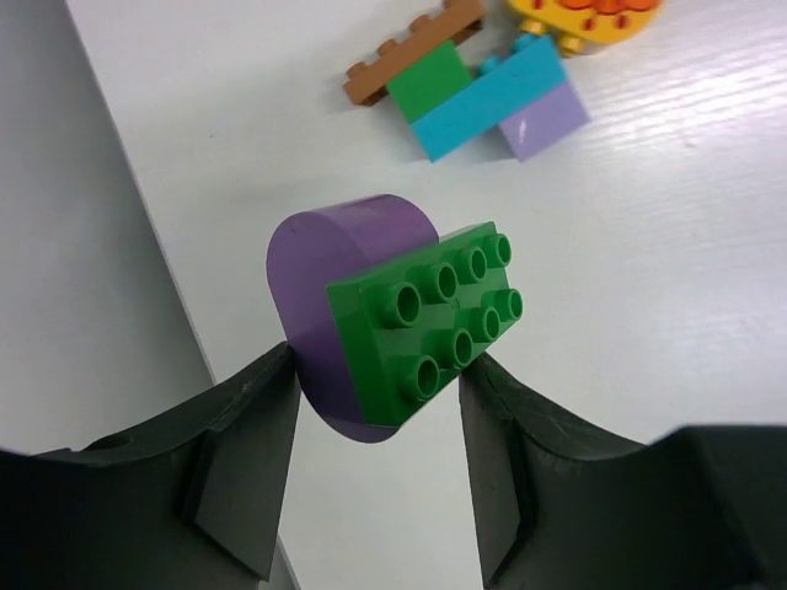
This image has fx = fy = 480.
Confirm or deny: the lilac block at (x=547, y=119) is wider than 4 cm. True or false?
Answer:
false
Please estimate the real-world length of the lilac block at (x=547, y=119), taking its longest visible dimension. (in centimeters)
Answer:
My estimate is 3.1 cm.
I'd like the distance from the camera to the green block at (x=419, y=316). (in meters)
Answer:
It's about 0.105 m away.
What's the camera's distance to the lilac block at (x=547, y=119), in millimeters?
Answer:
192 mm.
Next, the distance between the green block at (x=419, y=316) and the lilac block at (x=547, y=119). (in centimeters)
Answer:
approx 12.9 cm
